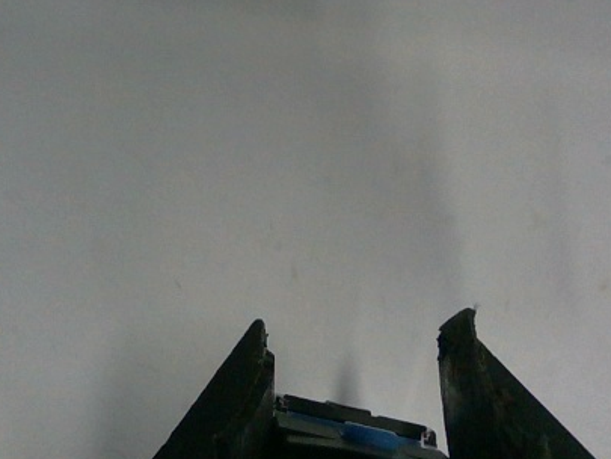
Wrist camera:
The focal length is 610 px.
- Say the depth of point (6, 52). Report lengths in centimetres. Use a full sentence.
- Point (6, 52) sits 17.7 centimetres from the camera.
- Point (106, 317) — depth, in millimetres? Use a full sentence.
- From the lens, point (106, 317) is about 157 millimetres away.
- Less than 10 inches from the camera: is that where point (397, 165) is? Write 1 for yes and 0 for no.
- 1
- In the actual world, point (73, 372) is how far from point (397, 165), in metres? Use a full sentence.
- As the crow flies, point (73, 372) to point (397, 165) is 0.104 metres.
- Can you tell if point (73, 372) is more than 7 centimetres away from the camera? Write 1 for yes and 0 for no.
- 1
